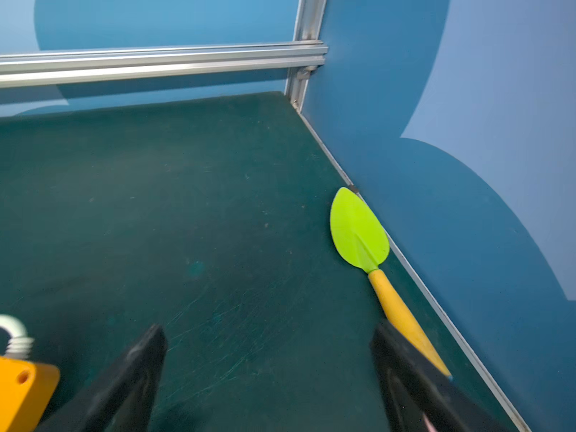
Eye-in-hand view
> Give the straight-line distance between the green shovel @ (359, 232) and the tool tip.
~10.0 in
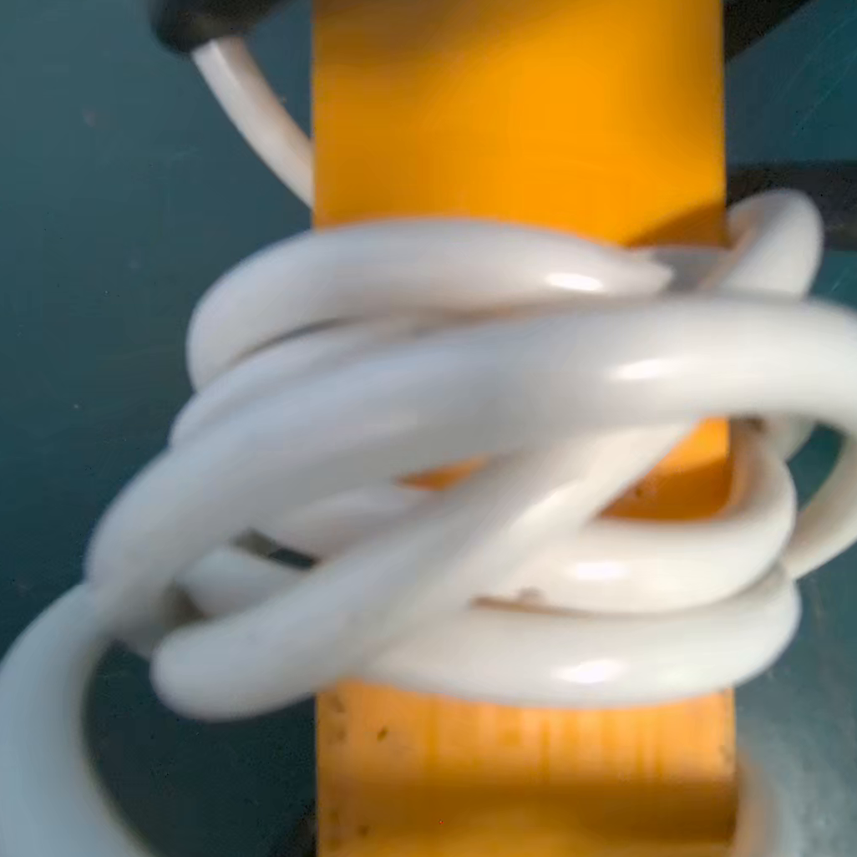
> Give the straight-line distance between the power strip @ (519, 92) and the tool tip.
~3.7 in
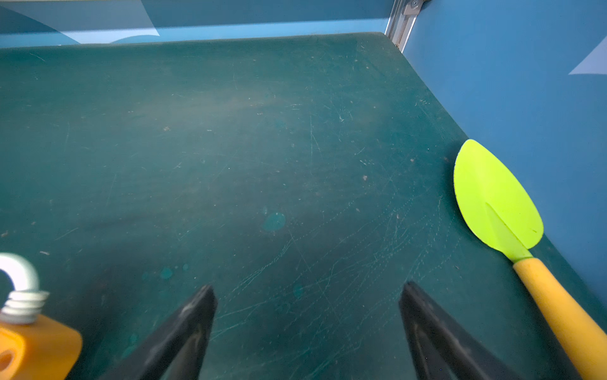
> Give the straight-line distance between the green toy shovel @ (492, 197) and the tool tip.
~8.7 in
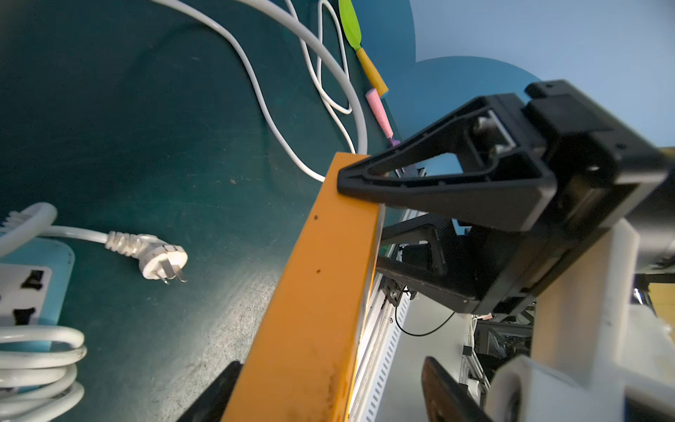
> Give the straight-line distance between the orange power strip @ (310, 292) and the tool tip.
~1.1 in
